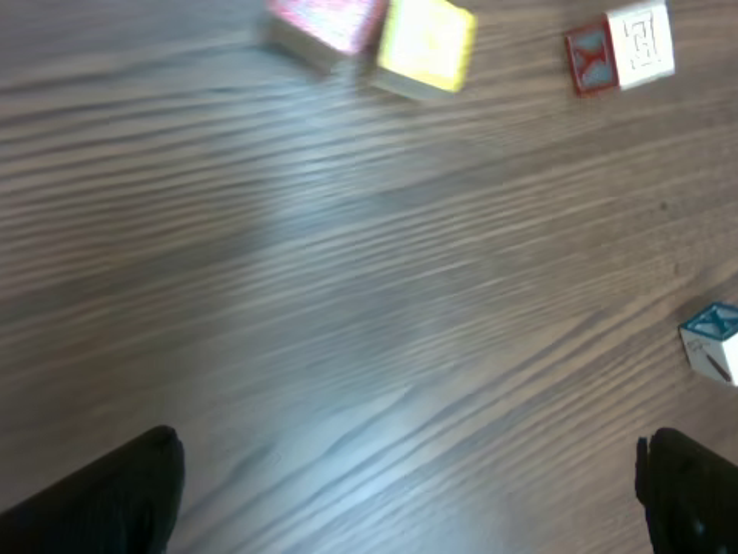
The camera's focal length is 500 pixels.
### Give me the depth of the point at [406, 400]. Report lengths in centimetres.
It's roughly 23.7 centimeters from the lens.

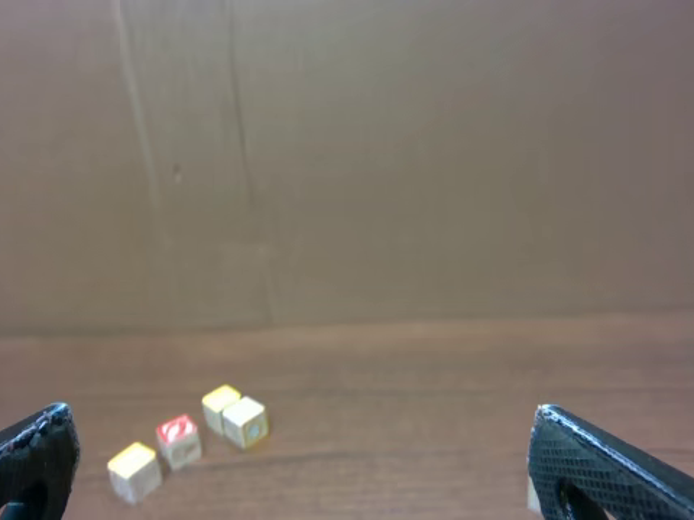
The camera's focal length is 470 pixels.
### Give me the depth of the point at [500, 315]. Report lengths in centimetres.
It's roughly 64.5 centimeters from the lens.

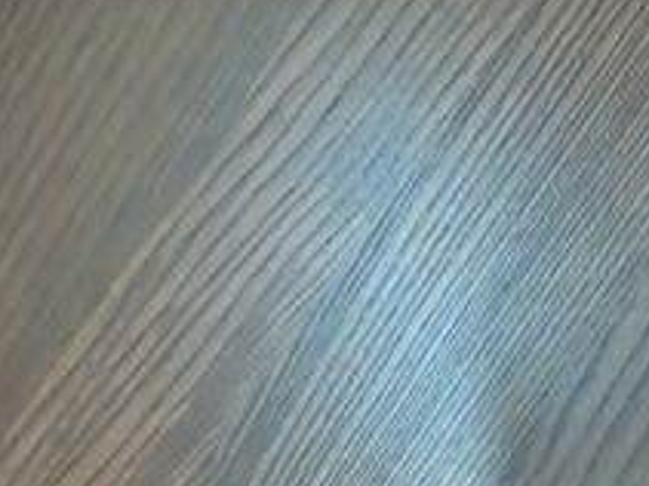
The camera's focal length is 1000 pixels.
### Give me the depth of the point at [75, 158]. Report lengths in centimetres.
It's roughly 41.1 centimeters from the lens.

